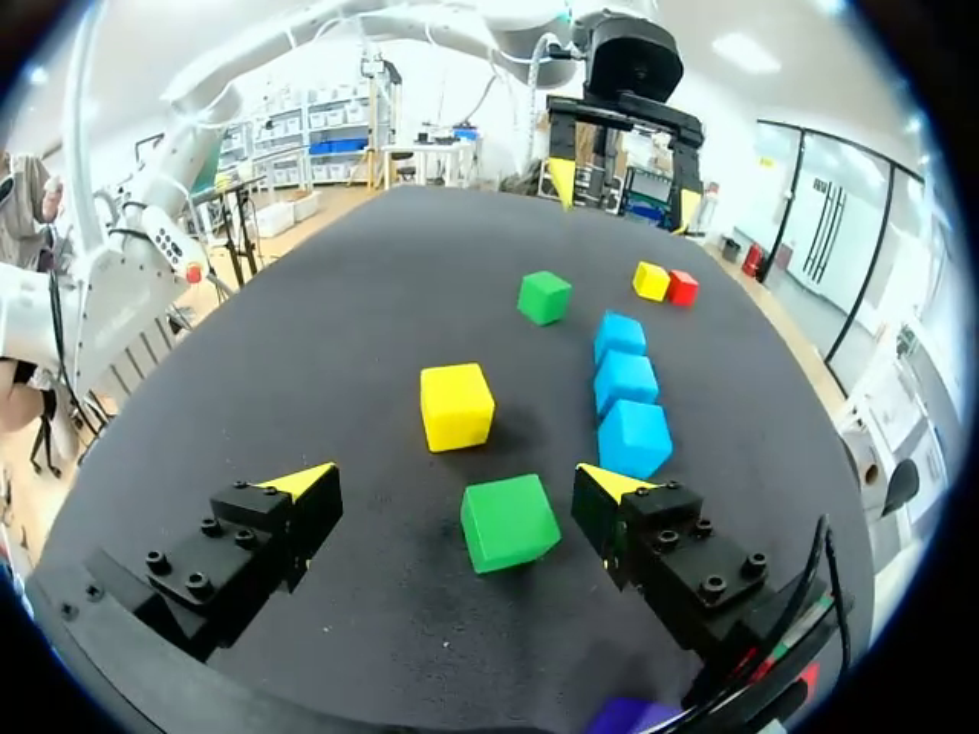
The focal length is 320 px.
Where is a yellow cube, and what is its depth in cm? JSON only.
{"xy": [456, 398], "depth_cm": 14.6}
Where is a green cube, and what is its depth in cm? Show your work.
Pixel: (545, 294)
Endpoints: (520, 292), (566, 304)
Size in pixels = sqrt((566 - 520)^2 + (304 - 292)^2) = 48 px
Real size ≈ 3.8 cm
Distance from the camera = focal length * real size / size in pixels = 320 * 3.8 / 48 = 25.3 cm
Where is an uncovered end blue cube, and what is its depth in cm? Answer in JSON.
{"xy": [634, 435], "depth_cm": 13.7}
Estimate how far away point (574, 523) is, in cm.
13.2
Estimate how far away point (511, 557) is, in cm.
9.9
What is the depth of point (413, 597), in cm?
10.2
